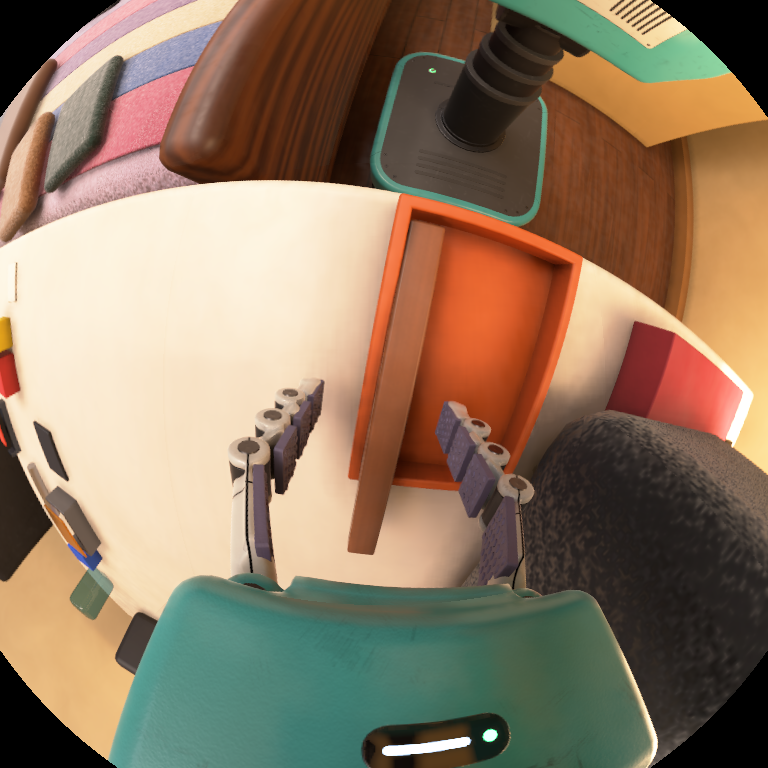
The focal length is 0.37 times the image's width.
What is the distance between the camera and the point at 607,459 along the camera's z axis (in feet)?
0.412

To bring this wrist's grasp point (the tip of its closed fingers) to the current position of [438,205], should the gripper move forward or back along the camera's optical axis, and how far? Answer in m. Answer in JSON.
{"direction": "back", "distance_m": 0.023}

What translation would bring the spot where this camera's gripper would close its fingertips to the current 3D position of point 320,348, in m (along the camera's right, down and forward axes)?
(-0.041, -0.043, 0.034)

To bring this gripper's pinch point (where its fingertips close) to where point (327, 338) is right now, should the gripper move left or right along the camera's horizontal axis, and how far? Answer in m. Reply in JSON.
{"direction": "left", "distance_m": 0.036}

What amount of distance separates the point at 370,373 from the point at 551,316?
12.4 cm

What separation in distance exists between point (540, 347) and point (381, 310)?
0.110 metres

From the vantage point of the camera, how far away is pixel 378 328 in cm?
14.9

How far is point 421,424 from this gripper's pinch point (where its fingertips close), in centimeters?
5.5

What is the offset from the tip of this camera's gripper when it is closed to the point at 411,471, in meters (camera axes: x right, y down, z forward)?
(0.020, 0.043, 0.046)

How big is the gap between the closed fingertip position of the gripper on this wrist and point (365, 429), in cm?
2.6

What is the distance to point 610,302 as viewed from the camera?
6.76 inches

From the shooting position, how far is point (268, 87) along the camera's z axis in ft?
0.579

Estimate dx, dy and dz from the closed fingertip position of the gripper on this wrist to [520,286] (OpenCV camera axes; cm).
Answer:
(9.0, -8.3, 1.4)

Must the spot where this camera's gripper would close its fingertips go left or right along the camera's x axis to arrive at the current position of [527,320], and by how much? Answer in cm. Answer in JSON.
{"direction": "right", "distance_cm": 9.8}

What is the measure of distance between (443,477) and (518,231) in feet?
0.555

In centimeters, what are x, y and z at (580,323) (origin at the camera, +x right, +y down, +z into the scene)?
(15.2, -4.7, 17.8)

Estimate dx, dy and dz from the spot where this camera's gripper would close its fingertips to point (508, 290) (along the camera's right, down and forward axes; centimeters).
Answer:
(8.1, -8.0, 1.5)

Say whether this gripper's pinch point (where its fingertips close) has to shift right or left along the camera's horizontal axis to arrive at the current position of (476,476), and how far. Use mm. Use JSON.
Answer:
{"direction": "right", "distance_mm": 38}

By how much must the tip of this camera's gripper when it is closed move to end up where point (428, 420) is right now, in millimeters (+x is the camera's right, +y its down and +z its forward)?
(32, 6, 46)

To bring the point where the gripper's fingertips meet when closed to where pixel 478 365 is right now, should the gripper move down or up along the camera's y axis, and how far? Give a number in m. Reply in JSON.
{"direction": "up", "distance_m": 0.032}
